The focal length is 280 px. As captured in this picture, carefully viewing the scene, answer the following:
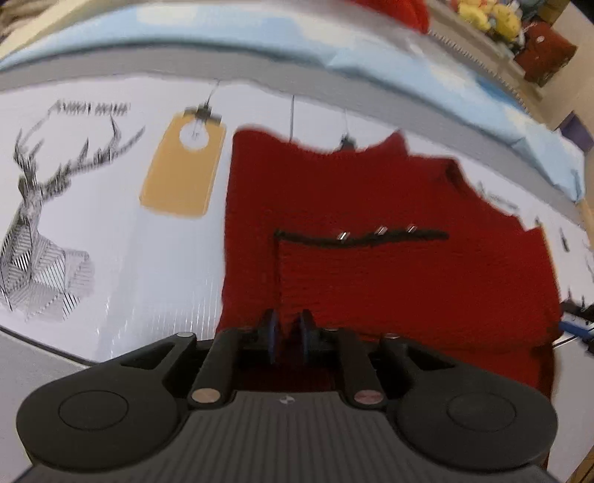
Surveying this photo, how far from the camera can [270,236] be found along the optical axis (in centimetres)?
19.4

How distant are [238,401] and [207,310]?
0.14 m

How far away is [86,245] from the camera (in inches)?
7.03

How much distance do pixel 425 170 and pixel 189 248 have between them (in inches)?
10.08

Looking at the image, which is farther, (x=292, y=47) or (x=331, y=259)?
(x=292, y=47)

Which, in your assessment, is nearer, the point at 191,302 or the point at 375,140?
the point at 191,302

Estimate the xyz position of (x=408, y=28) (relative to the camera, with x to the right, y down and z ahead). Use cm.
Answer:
(25.5, -47.8, 41.3)

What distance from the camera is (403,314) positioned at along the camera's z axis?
0.19 metres

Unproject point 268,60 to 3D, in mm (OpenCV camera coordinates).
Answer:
(-32, -280, 341)

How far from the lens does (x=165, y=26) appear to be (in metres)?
0.30

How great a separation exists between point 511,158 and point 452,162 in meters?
0.35

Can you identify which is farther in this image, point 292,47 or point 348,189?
point 292,47

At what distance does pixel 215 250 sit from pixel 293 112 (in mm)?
195

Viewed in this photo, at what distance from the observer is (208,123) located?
0.845 ft

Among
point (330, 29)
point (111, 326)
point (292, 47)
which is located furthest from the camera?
point (330, 29)

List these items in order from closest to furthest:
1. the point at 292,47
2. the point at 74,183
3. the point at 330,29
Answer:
1. the point at 74,183
2. the point at 292,47
3. the point at 330,29

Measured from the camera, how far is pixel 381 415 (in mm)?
53

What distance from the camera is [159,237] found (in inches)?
7.83

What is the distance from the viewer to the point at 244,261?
7.33 inches

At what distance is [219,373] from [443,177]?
31.9 cm

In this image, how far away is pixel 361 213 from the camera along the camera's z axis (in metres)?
0.22

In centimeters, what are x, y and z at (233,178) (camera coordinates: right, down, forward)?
(-4.5, -5.7, 21.4)

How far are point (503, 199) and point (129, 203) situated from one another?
0.53 m
